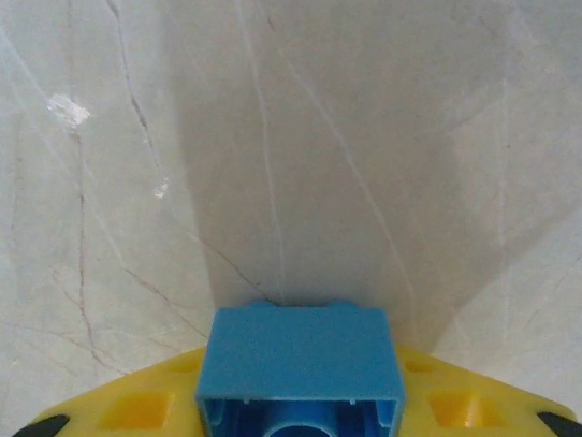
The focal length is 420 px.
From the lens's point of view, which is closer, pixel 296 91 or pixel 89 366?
pixel 296 91

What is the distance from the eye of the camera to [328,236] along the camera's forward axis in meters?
0.078

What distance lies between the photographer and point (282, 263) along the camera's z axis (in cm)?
8.1

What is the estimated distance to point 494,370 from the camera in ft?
0.306

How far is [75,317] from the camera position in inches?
3.59

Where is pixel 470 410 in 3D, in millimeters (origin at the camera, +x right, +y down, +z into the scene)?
(30, 32, 70)

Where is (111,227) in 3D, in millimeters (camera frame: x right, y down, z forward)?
(-34, 2, 79)

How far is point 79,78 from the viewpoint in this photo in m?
0.066

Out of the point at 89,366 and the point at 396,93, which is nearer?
the point at 396,93

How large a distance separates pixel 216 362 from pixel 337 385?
0.020m

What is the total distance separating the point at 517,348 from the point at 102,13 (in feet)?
0.327

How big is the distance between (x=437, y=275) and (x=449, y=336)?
0.055 feet

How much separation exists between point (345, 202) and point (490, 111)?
0.090 feet

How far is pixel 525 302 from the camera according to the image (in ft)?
0.273

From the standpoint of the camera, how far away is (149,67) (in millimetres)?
64

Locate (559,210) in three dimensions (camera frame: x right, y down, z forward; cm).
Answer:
(4.7, -0.1, 7.3)

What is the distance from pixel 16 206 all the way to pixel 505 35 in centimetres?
8.7

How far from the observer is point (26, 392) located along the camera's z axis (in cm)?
10.5

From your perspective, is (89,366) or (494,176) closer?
(494,176)

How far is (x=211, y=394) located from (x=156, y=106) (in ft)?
0.150

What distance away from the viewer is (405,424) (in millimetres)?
63
